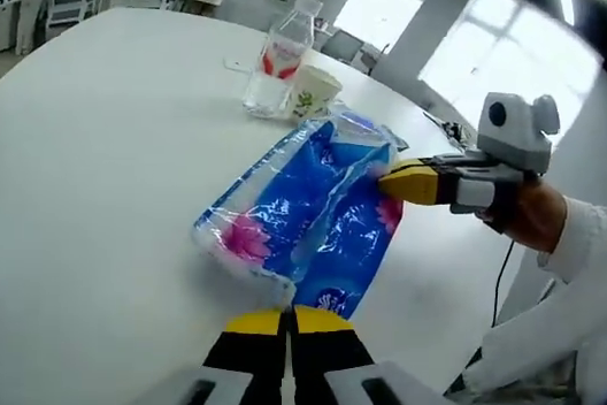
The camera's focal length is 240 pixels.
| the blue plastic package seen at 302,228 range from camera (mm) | 134 |
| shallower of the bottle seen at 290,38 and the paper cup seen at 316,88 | bottle |
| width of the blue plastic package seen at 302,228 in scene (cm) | 10.3 |
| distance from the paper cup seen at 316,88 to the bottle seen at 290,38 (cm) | 8.3 |
